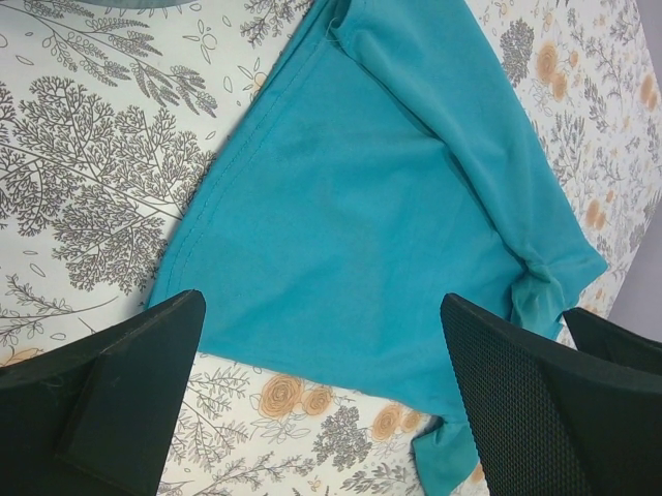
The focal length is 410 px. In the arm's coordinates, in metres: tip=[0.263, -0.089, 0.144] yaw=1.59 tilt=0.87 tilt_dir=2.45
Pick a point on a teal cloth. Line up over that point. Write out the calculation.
Teal cloth: at (383, 183)
Spot straight below the gripper: (195, 238)
Error right in the image ≈ 0.149 m
Error up in the image ≈ 0.026 m
Image right, in the arm's axes = (cos(yaw), sin(yaw)) = (cos(1.59), sin(1.59)) = (-0.019, 1.000)
Image up, in the arm's axes = (-sin(yaw), cos(yaw)) = (-1.000, -0.019)
Move = error right × image right + error up × image up = 0.149 × (-0.019, 1.000) + 0.026 × (-1.000, -0.019) = (-0.029, 0.149) m
New position = tip + move = (0.263, -0.089) + (-0.029, 0.149) = (0.234, 0.060) m
Distance to move = √((-0.029)² + 0.149²) = 0.152 m
Lined up already (within 0.02 m)? 0.152 ≥ 0.02, so no
